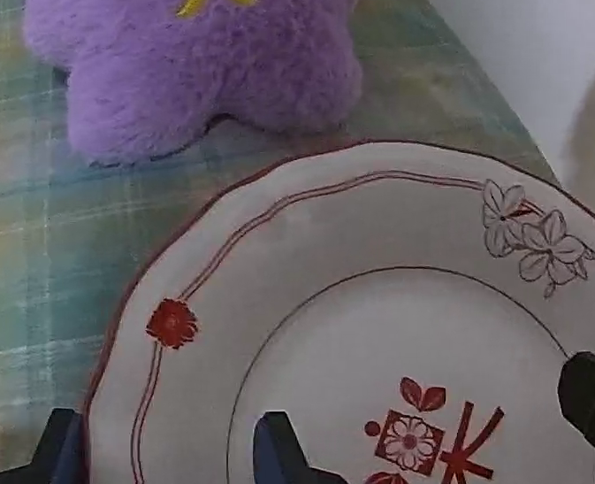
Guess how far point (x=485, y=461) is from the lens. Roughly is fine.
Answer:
14 cm
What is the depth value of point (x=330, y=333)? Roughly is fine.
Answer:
16 cm
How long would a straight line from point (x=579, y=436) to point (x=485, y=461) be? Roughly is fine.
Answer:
3 cm
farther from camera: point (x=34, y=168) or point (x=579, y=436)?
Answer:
Point (x=34, y=168)
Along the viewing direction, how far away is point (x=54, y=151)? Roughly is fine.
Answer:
20 cm
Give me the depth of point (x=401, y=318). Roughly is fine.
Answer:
16 cm
